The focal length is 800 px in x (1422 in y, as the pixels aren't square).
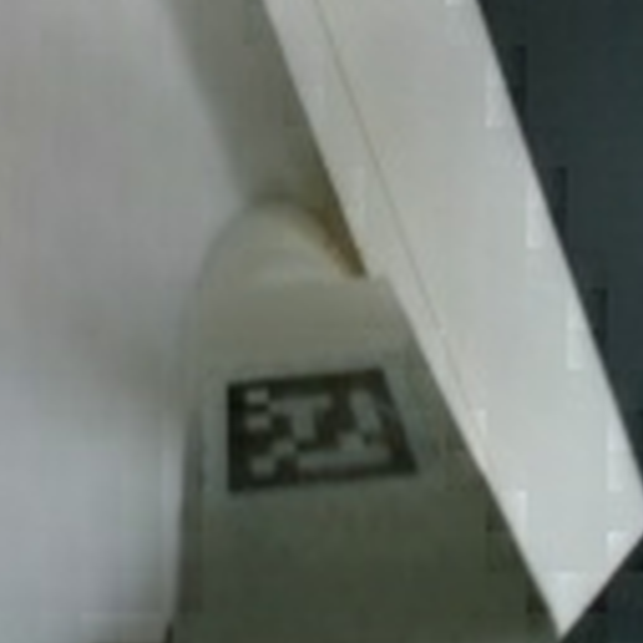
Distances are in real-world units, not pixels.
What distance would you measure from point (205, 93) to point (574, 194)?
73 millimetres

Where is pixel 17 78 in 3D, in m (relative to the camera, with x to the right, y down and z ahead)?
(-0.054, -0.024, 0.140)

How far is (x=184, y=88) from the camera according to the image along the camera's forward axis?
0.143m

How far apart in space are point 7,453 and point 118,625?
29 millimetres

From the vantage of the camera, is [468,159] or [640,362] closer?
[468,159]

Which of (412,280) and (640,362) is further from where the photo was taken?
(640,362)

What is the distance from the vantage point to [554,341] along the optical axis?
0.133 meters

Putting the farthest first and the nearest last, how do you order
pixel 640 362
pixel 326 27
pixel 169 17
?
pixel 640 362 > pixel 169 17 > pixel 326 27

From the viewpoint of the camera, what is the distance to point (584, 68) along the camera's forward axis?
0.508 ft

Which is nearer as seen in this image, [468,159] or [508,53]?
[468,159]

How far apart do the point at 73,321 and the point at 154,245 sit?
0.68 inches

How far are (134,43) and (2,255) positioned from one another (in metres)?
0.033

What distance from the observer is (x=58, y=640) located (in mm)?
158

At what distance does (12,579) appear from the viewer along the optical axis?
154mm

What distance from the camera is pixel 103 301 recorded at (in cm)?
14.8

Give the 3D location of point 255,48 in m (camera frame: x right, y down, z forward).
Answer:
(-0.012, -0.028, 0.144)

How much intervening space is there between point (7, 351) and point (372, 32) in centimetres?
7.6

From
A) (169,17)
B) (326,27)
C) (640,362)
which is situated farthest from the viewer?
(640,362)

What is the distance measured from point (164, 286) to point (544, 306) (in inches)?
2.67

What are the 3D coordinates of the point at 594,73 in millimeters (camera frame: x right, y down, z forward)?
(52, -27, 155)

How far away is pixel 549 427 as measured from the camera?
135 mm

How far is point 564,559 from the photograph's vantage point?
0.457ft

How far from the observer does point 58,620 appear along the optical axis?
15.7 cm
